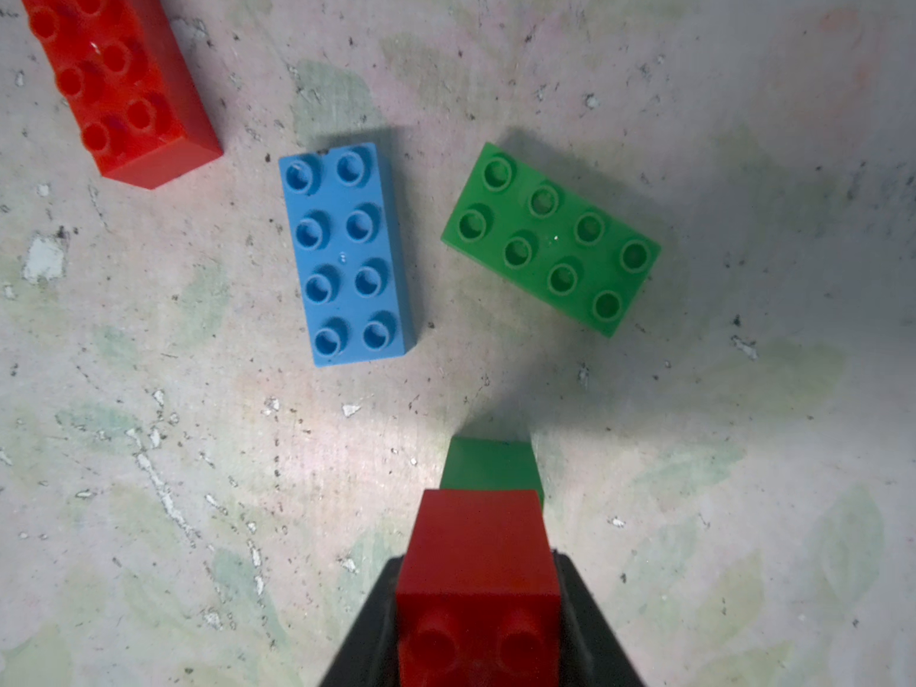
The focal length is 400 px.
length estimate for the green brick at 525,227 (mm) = 64
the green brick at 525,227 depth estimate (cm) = 12.9
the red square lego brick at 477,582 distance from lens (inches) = 2.9
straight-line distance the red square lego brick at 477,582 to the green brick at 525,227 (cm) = 9.5
